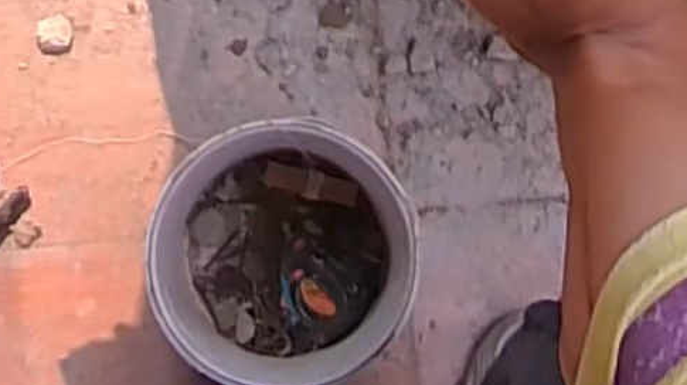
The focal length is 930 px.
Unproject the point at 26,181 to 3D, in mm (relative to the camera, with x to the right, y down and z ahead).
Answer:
(-280, -9, 800)

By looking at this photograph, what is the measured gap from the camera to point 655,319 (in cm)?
29.9

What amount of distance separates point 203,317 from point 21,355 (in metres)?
0.16

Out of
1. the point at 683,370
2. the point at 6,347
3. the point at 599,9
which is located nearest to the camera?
the point at 683,370

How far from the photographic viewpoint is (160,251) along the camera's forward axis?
630 mm

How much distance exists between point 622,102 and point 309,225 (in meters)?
0.47

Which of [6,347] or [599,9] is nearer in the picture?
[599,9]

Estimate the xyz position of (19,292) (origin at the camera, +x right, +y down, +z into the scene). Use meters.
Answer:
(-0.283, 0.087, 0.792)

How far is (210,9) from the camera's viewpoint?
2.721 feet

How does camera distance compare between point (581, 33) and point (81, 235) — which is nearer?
point (581, 33)

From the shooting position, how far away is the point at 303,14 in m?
0.83

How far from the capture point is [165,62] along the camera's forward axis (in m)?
0.82

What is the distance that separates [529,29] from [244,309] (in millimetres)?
471

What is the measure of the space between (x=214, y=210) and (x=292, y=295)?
0.10 meters

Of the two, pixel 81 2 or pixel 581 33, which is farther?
pixel 81 2

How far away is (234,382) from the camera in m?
0.62

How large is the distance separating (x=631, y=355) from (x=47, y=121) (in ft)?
2.07

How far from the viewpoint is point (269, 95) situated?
2.708ft

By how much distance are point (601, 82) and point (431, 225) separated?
1.562 feet

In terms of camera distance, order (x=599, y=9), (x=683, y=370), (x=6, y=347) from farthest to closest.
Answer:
(x=6, y=347)
(x=599, y=9)
(x=683, y=370)

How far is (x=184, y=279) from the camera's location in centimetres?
79.8

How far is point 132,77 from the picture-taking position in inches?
32.31

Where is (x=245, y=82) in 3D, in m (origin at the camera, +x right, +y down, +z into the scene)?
(-0.088, -0.099, 0.825)
